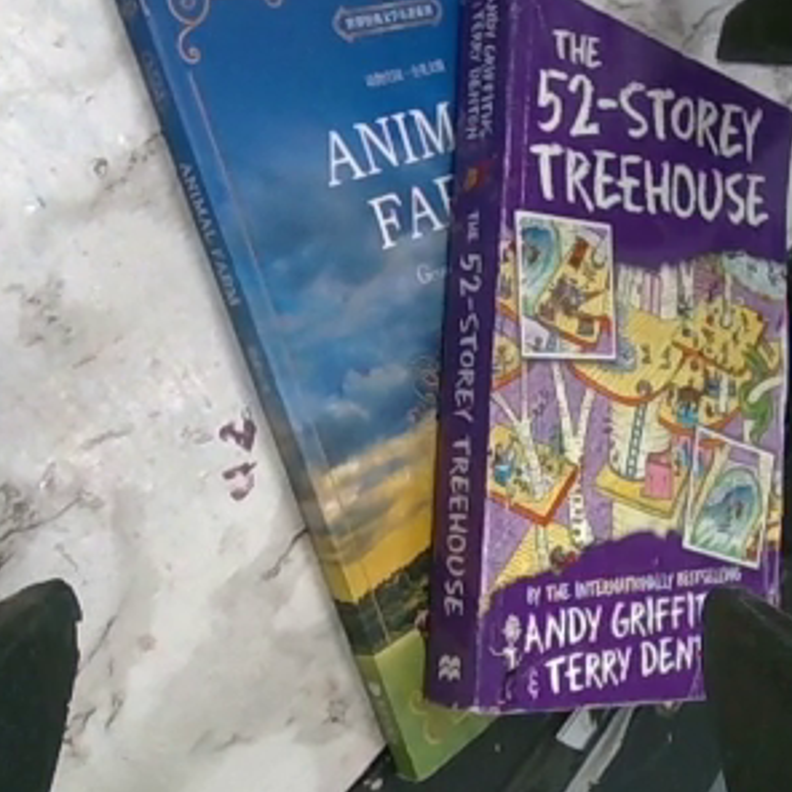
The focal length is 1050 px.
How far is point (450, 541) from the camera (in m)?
0.27
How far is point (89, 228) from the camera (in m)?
0.23
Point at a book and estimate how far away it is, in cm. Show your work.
Position in the image: (614, 413)
Edge pixels: (601, 703), (625, 24)
Size in the image = √((625 − 601)² + (703 − 24)²) = 679 px
Actual size ≈ 19.6 cm
Distance from the camera = focal length × actual size / size in the image = 1050 × 19.6 / 679 = 30.3 cm
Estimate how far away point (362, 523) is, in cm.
26.9
